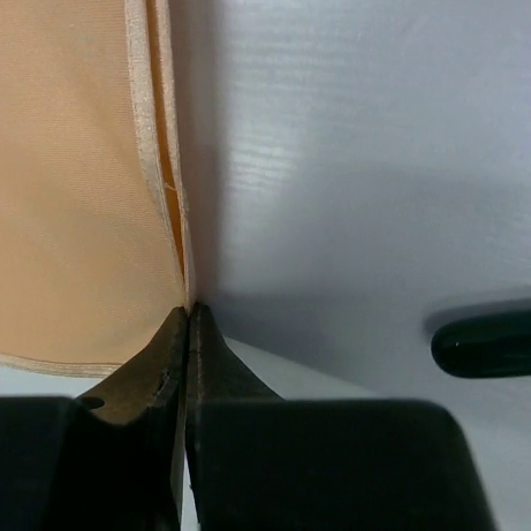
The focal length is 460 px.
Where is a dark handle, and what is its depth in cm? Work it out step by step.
Location: (506, 341)
Edge pixels: (501, 312), (507, 376)
Apparent span = √((507 - 501)² + (376 - 312)²) = 64 px
Actual span ≈ 1.5 cm
Distance from the camera = focal length · actual span / apparent span = 460 · 1.5 / 64 = 10.8 cm
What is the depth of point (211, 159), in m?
0.121
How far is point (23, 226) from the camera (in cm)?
15.9
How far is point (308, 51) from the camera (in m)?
0.099
